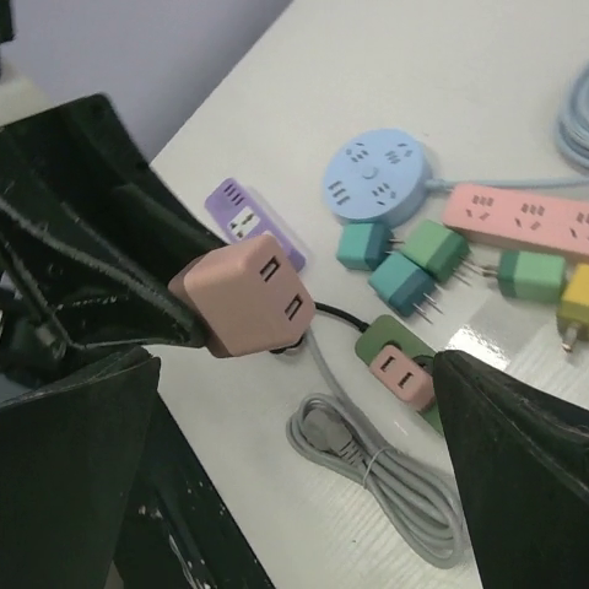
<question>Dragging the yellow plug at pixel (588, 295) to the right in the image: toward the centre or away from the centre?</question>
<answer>Away from the centre.</answer>
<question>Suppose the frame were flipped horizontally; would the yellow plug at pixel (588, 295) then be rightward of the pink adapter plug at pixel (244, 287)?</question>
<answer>No.</answer>
